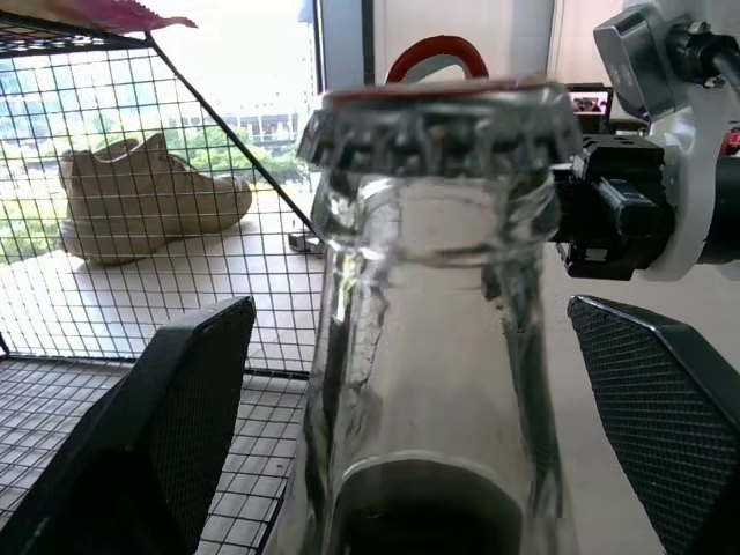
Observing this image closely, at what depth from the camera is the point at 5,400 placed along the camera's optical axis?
0.280 metres

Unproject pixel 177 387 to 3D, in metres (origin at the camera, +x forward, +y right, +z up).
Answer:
(0.064, -0.028, -0.015)

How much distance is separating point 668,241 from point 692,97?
5.1 centimetres

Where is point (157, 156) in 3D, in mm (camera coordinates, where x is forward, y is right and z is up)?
(507, -241, 138)

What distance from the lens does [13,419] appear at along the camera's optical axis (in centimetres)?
26.4

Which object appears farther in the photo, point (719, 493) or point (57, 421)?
point (57, 421)

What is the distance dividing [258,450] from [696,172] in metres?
0.226

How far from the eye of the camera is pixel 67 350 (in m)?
0.331

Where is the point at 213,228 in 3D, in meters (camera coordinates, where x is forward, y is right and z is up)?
(0.599, -0.210, 0.067)

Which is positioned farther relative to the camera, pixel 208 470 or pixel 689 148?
pixel 689 148

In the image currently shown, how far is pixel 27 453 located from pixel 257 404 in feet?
0.392

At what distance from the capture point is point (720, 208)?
161mm

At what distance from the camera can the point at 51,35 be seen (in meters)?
0.196

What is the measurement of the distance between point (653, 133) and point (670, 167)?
0.022 m

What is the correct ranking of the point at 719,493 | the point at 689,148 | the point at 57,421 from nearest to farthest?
the point at 719,493
the point at 689,148
the point at 57,421

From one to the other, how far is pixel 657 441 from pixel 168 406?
73mm

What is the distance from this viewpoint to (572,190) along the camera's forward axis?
0.169 meters

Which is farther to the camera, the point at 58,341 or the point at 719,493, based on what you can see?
the point at 58,341

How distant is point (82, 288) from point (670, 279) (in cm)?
48.0

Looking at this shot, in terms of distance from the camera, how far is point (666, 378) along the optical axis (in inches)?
2.76

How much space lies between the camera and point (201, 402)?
0.071 metres

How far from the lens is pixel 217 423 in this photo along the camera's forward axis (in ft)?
0.250

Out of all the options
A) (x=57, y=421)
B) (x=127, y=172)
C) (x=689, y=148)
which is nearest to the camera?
(x=689, y=148)
